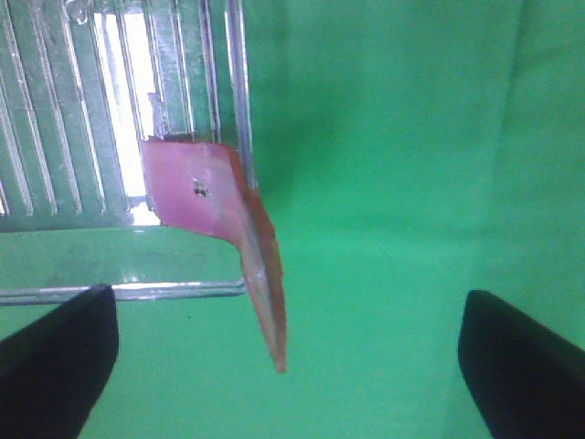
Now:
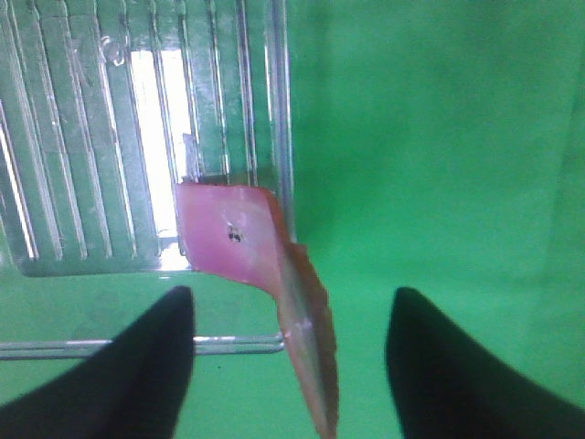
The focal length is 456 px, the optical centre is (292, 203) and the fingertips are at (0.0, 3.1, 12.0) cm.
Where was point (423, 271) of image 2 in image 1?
[377, 224]
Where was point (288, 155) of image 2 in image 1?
[246, 112]
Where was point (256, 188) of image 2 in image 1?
[219, 145]
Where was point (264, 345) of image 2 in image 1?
[228, 289]
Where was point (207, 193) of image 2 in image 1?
[172, 150]
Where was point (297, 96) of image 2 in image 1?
[257, 57]
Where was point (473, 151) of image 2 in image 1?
[422, 112]
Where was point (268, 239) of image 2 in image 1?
[231, 193]
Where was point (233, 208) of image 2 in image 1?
[198, 164]
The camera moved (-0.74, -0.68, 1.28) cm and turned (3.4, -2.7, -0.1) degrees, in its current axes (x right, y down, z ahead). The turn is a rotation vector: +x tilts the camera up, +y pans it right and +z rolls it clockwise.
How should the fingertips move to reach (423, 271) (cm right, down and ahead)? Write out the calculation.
Match in image 1: (377, 224)
Lens distortion: small
Corrected for the turn = (377, 224) rotated by (-3.4, 2.7, 0.1) degrees = (400, 252)
Disparity in x = 400 − 423 = -23 px
Pixels from centre = 400 − 292 = 108 px
Depth = (focal length × move right − pixels from centre × move ahead) ÷ disparity = (456 × (-0.74) − 108 × 1.28) ÷ (-23) = (-337.44 − 138.24) ÷ (-23) = -475.68 ÷ (-23) = 20.7 cm
Right of the camera = (x − centre x) × depth ÷ focal length = (423 − 292) × 20.7 ÷ 456 = 5.9 cm
Down from the camera = (y − centre y) × depth ÷ focal length = (271 − 203) × 20.7 ÷ 456 = 3.1 cm
Offset = (right, down, depth) − fingertips = (5.9, 3.1, 20.7) − (0.0, 3.1, 12.0) = (5.9, 0.0, 8.7) cm
If I closed now, would that point be between the fingertips? no
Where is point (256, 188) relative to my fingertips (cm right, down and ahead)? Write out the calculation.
Match in image 1: (219, 145)
Lens distortion: small
Corrected for the turn = (219, 145) rotated by (-3.4, 2.7, 0.1) degrees = (241, 173)
Disparity in x = 241 − 256 = -15 px
Pixels from centre = 241 − 292 = -51 px
Depth = (focal length × move right − pixels from centre × move ahead) ÷ disparity = (456 × (-0.74) − (-51) × 1.28) ÷ (-15) = (-337.44 − (-65.28)) ÷ (-15) = -272.16 ÷ (-15) = 18.1 cm
Right of the camera = (x − centre x) × depth ÷ focal length = (256 − 292) × 18.1 ÷ 456 = -1.4 cm
Down from the camera = (y − centre y) × depth ÷ focal length = (188 − 203) × 18.1 ÷ 456 = -0.6 cm
Offset = (right, down, depth) − fingertips = (-1.4, -0.6, 18.1) − (0.0, 3.1, 12.0) = (-1.4, -3.7, 6.1) cm
If I closed now, would that point be between the fingertips? no
